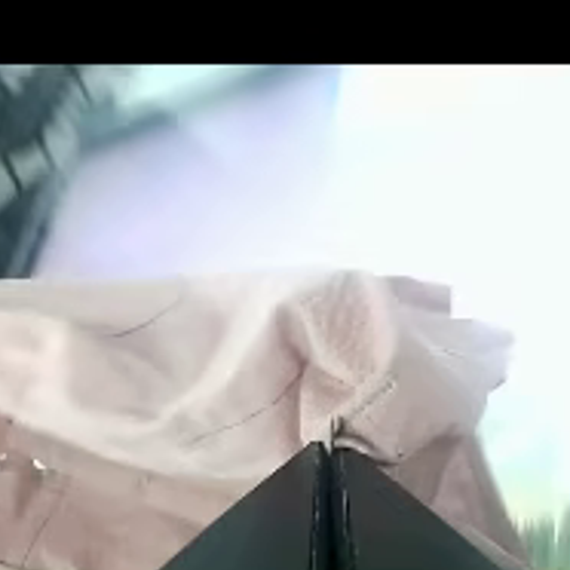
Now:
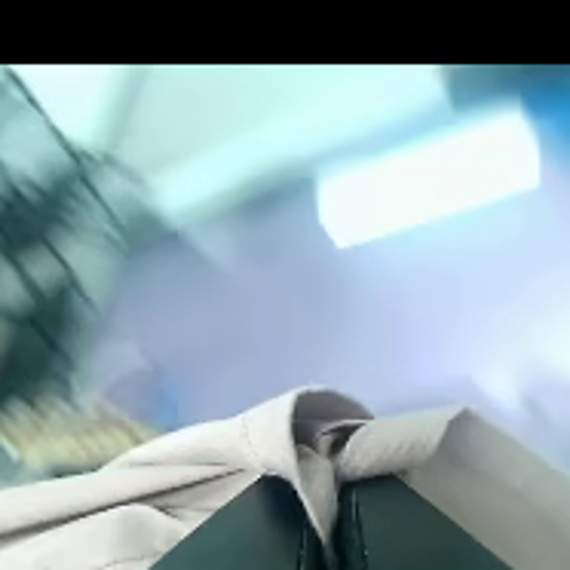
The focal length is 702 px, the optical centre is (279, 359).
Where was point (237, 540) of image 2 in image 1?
on the gripper
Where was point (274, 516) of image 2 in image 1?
on the gripper
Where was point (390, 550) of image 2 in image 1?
on the gripper
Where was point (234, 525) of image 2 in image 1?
on the gripper
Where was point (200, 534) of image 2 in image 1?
on the gripper
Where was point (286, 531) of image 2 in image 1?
on the gripper
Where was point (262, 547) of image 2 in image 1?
on the gripper
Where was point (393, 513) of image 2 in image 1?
on the gripper
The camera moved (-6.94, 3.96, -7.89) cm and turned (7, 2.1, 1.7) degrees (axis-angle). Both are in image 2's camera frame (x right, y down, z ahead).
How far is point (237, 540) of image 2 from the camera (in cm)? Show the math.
Match in image 1: it moves with the camera, so can't triangulate
Depth by eye ≈ 10.9 cm
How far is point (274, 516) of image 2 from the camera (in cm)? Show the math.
Match in image 1: it moves with the camera, so can't triangulate
Depth by eye ≈ 11.9 cm
